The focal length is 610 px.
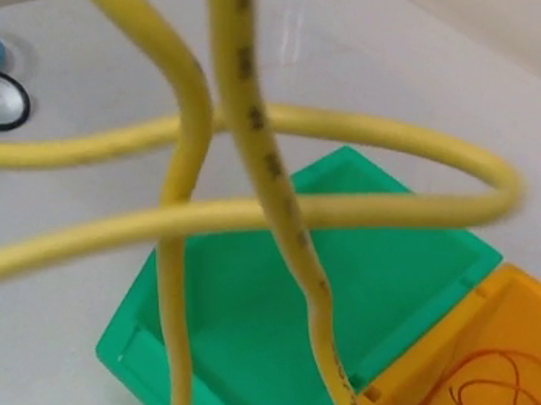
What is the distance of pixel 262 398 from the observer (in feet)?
1.07

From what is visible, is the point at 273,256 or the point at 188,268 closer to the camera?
the point at 188,268

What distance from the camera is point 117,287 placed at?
0.38 meters

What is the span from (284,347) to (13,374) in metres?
0.14

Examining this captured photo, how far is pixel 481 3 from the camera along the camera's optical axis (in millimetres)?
686

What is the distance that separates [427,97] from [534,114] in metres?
0.11

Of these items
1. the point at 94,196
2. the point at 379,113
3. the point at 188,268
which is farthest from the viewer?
the point at 379,113

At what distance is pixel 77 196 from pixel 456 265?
0.26 metres

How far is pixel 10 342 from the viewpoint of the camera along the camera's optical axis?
344 mm

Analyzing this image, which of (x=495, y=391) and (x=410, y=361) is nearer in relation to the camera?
(x=410, y=361)

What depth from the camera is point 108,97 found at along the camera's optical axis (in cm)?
51.7

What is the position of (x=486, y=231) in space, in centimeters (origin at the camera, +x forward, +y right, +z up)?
(44.5, 16.4, -2.2)

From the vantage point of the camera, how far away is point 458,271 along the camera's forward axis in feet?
1.09

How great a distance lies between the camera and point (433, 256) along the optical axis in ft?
1.12

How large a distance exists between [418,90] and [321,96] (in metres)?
0.10

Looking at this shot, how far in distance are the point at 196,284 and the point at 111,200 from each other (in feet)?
0.43

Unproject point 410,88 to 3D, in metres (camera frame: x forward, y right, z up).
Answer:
(0.580, 0.135, 0.110)

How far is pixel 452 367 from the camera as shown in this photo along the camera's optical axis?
1.100ft

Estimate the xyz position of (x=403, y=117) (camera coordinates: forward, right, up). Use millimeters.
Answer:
(544, 120, 76)

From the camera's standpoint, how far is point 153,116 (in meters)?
0.50

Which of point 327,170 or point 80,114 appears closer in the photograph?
point 327,170

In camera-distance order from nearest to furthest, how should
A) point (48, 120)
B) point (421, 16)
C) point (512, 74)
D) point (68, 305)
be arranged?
1. point (68, 305)
2. point (48, 120)
3. point (512, 74)
4. point (421, 16)

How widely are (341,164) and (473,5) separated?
43.6 cm
